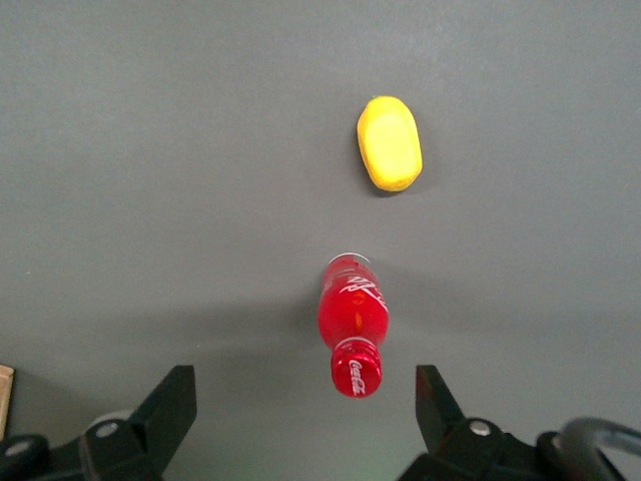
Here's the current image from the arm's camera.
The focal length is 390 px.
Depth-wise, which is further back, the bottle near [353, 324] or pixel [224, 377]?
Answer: Pixel [224, 377] sits farther back.
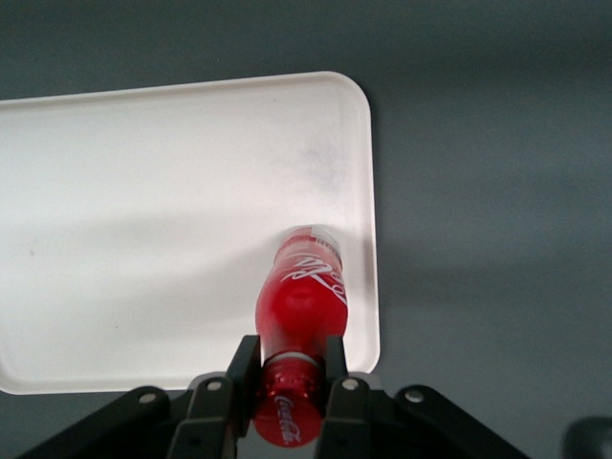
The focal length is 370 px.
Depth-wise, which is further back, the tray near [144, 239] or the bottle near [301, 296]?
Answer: The tray sits farther back.
